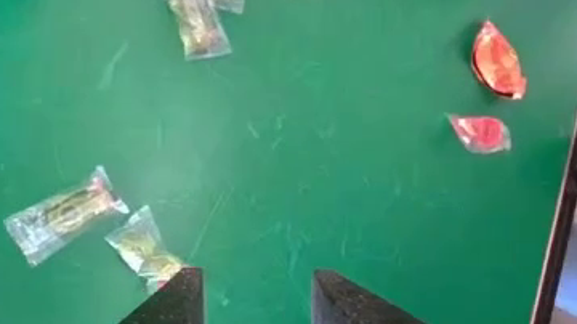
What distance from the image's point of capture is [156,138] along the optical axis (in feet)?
1.237

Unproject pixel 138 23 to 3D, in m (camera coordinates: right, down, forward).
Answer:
(-0.110, -0.101, 0.376)

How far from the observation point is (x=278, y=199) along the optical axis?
1.370 ft

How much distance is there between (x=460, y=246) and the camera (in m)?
0.496

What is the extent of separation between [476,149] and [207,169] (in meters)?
0.254

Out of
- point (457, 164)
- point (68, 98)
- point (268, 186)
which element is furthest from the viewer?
point (457, 164)

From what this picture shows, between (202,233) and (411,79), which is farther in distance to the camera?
(411,79)

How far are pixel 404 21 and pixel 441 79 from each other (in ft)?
0.202

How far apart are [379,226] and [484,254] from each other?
4.69 inches

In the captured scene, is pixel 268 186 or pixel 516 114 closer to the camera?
pixel 268 186

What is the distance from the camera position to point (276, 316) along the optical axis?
41.2cm

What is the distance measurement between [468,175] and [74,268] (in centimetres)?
35.5

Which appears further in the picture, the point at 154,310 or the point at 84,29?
the point at 84,29

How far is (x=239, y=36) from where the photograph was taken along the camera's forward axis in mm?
411

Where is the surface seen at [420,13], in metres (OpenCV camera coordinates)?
(0.113, -0.129, 0.486)

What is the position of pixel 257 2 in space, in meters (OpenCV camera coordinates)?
(-0.026, -0.125, 0.419)

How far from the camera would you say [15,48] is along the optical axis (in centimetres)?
33.7

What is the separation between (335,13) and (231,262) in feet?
0.727

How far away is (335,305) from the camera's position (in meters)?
0.089

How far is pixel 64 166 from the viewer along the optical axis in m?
0.347

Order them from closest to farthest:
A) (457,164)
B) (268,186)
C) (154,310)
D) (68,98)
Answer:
1. (154,310)
2. (68,98)
3. (268,186)
4. (457,164)

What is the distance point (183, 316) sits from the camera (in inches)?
3.08

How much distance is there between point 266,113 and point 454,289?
239 mm
